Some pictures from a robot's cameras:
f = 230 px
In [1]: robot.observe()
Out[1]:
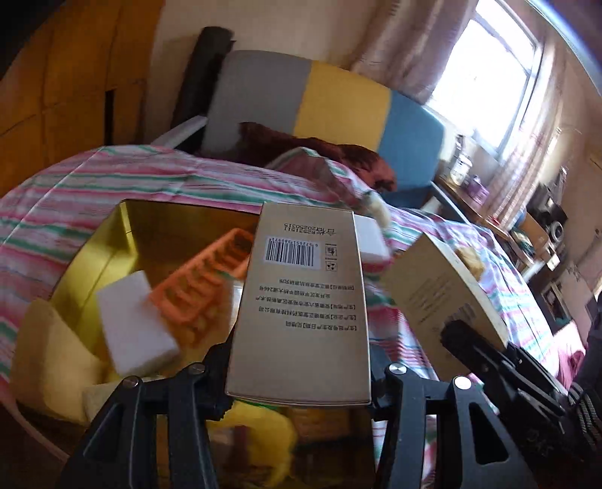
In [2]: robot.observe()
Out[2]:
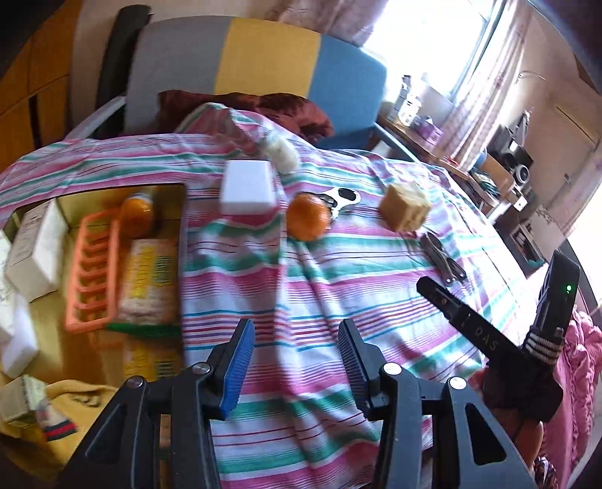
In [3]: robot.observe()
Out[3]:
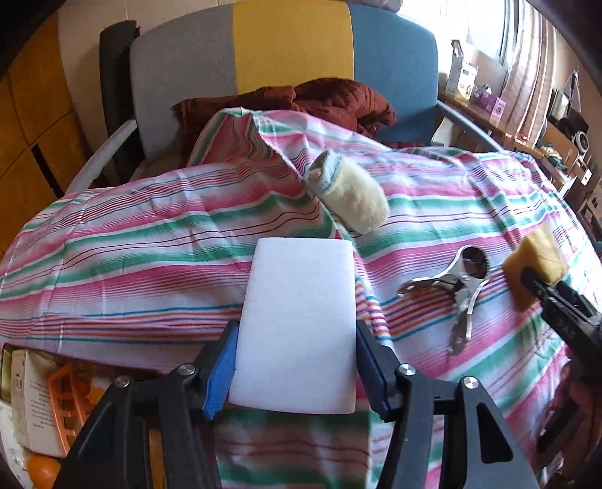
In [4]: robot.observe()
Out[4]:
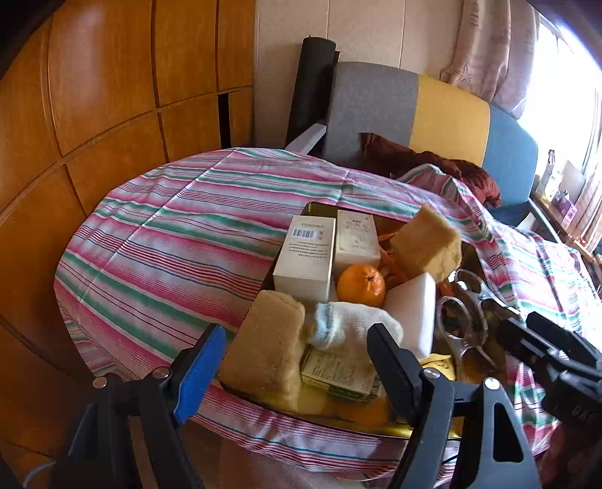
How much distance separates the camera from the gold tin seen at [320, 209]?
Roughly 0.328 m
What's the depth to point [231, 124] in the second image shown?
Roughly 0.384 m
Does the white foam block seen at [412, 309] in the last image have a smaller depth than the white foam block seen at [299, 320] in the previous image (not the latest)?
No
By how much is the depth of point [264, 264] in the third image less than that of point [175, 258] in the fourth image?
0.173 m
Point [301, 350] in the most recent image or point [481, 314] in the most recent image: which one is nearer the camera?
Point [301, 350] in the most recent image
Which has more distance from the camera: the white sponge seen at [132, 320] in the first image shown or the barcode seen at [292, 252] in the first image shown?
The white sponge
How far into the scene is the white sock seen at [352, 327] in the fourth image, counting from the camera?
Roughly 0.166 m
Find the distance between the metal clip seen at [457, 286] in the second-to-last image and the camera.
Roughly 0.153 m
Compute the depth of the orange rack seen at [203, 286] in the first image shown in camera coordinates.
Roughly 0.219 m
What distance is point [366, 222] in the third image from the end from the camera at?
Roughly 0.339 m
